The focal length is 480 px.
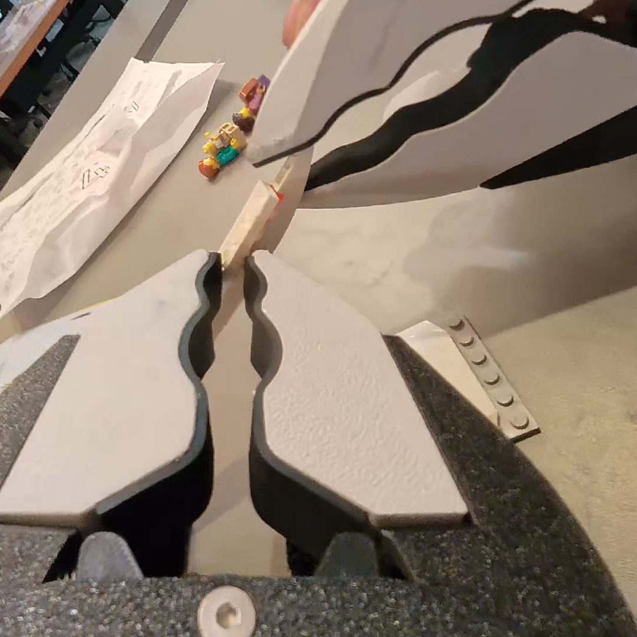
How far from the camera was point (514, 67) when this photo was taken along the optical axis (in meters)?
0.120

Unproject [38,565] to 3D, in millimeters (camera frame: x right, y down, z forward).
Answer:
(-34, 30, 54)

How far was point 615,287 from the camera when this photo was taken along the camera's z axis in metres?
0.173

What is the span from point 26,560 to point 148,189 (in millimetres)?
332

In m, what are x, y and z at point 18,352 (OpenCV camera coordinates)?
(-0.200, 0.023, 0.284)

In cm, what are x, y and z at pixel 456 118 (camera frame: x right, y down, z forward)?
(3.3, -5.1, 12.8)

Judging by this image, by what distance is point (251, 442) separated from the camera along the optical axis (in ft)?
0.249

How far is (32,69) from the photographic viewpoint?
1.475m

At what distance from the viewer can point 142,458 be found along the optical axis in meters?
0.068

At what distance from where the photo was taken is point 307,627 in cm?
5.1

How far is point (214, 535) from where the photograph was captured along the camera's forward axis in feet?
0.631

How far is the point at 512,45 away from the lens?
4.84 inches

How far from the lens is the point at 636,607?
0.450 ft
